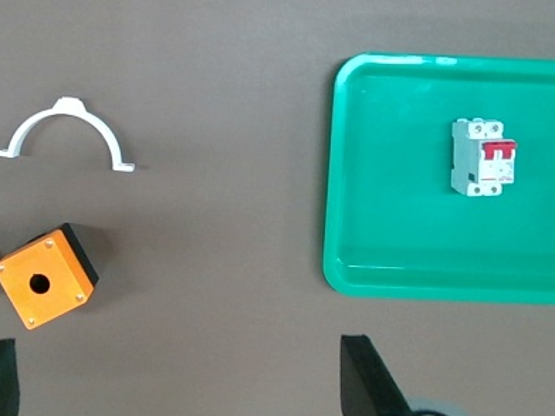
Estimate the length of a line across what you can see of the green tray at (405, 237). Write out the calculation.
Real span ~ 26.1 cm
Edges: (481, 300), (491, 58)
Apparent span = sqrt((491 - 481)**2 + (300 - 58)**2) = 242 px
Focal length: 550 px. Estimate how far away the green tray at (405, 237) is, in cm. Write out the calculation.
Depth = focal length * real span / apparent span = 550 * 26.1 / 242 = 59.3 cm
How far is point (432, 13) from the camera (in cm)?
59.3
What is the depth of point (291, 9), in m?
0.593
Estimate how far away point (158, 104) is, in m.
0.607
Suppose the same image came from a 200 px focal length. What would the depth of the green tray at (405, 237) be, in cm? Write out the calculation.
Depth = focal length * real span / apparent span = 200 * 26.1 / 242 = 21.6 cm
